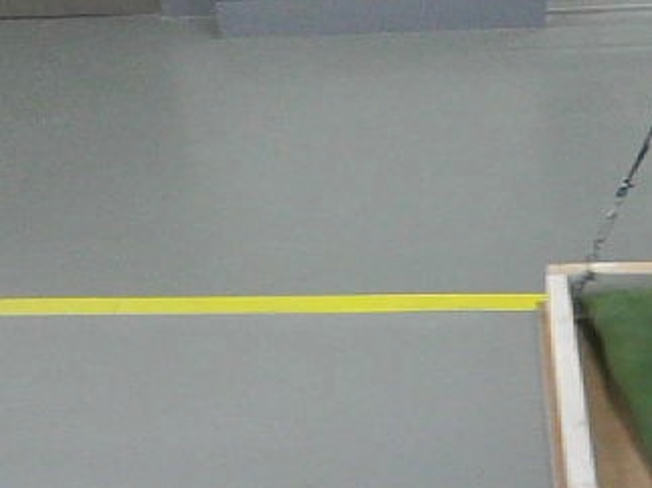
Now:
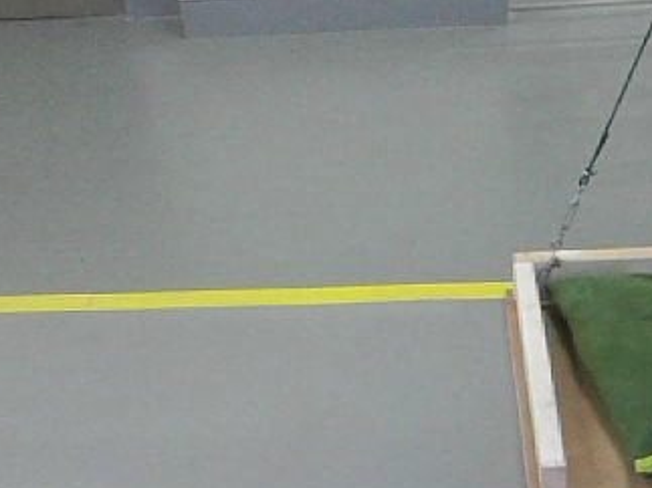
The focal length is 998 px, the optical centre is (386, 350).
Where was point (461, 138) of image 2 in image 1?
[495, 143]
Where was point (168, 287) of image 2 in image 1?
[196, 291]
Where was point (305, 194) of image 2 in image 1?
[336, 199]
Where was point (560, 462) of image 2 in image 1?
[590, 485]
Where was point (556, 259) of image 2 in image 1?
[590, 271]
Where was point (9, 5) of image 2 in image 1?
[46, 2]
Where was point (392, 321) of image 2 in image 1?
[421, 331]
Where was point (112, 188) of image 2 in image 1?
[142, 189]
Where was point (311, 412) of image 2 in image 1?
[337, 423]
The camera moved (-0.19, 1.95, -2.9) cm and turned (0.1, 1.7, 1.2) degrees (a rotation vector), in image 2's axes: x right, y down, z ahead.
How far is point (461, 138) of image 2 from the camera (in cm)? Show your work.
Match in image 1: (495, 143)
Lens distortion: small
Corrected for the turn = (495, 143) rotated by (-0.1, -1.7, -1.2) degrees = (461, 143)
Shift in y = 143 - 138 = 5 px, too small to triangulate
Estimated depth ≈ 234.4 cm
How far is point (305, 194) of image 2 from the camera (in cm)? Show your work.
Match in image 1: (336, 199)
Lens distortion: small
Corrected for the turn = (336, 199) rotated by (-0.1, -1.7, -1.2) degrees = (303, 202)
Shift in y = 202 - 194 = 8 px, too small to triangulate
Estimated depth ≈ 216.4 cm
